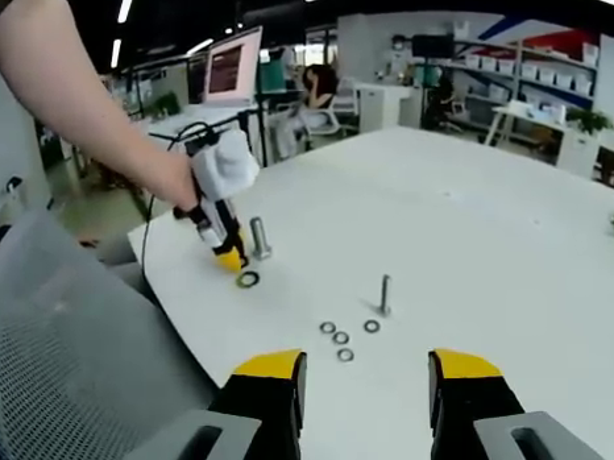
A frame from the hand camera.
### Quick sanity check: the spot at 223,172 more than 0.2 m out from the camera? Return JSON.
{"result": true}

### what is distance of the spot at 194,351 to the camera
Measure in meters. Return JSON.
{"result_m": 0.297}

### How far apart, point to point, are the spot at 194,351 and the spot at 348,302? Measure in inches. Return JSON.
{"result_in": 8.1}

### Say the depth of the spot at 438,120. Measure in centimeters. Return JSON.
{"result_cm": 374.4}

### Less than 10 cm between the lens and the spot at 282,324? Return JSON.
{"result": false}

